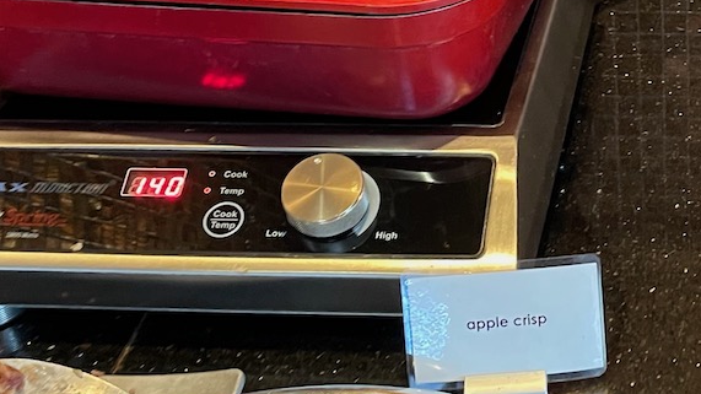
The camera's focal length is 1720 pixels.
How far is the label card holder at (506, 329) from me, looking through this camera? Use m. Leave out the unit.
0.855
